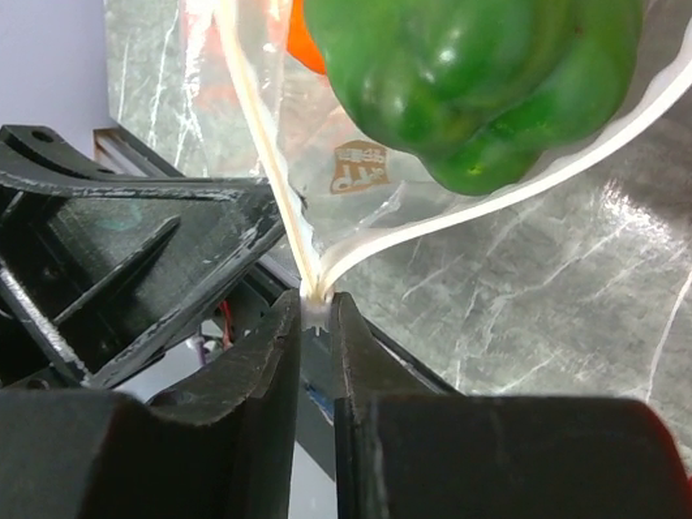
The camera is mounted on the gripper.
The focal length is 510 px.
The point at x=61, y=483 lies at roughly 0.031 metres from the camera.
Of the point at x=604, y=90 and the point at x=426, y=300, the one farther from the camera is the point at x=426, y=300.
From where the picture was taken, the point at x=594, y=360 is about 0.222 metres away.
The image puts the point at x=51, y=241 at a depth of 0.166 metres.
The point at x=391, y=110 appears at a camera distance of 0.122 metres.
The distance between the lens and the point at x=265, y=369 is 0.089 metres.
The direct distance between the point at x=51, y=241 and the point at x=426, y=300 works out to 0.188 metres.
